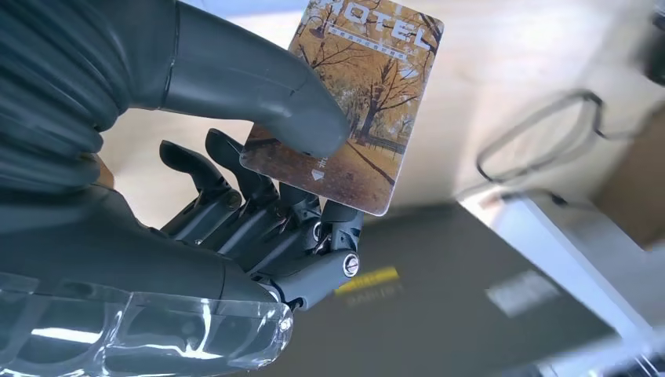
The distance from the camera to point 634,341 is 38.7 cm.
